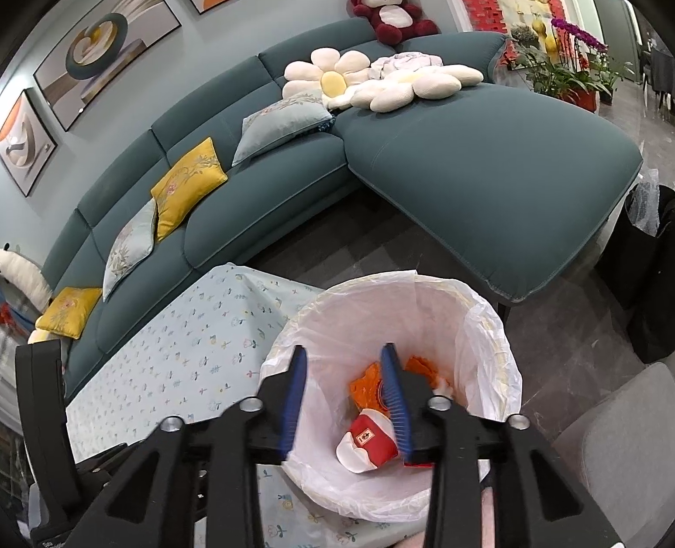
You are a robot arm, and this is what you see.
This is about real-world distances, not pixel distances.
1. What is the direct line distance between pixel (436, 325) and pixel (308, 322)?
6.2 inches
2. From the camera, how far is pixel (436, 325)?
12.5 inches
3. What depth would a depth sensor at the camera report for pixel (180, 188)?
38.8 inches
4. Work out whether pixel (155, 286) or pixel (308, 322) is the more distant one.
Pixel (155, 286)
